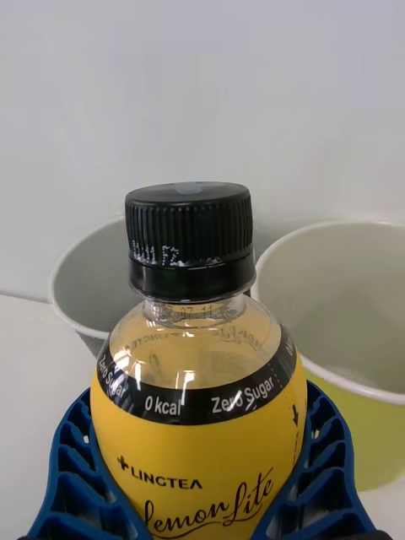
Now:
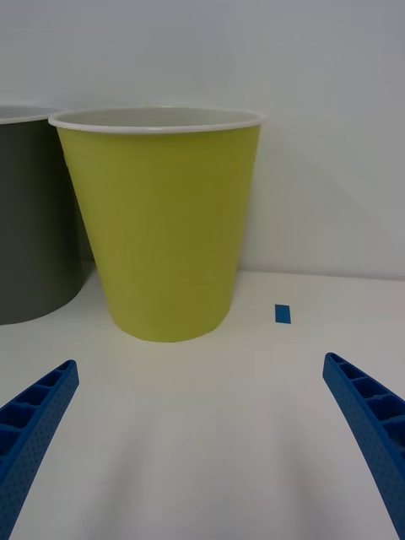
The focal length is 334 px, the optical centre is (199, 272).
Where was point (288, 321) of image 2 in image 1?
out of view
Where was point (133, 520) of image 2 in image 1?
out of view
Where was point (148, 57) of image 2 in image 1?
[345, 172]
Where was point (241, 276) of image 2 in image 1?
out of view
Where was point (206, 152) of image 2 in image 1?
out of view
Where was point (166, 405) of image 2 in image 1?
out of view
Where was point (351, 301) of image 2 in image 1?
out of view
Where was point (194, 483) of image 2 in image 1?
out of view
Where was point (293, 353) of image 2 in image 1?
out of view
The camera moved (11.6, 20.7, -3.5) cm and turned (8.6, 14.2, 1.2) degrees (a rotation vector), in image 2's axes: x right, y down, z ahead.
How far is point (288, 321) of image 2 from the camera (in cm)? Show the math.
Match in image 1: out of view, so can't triangulate
Estimated depth: about 41.1 cm
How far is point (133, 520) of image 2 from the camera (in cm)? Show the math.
Match in image 1: out of view, so can't triangulate
Estimated depth: about 22.5 cm
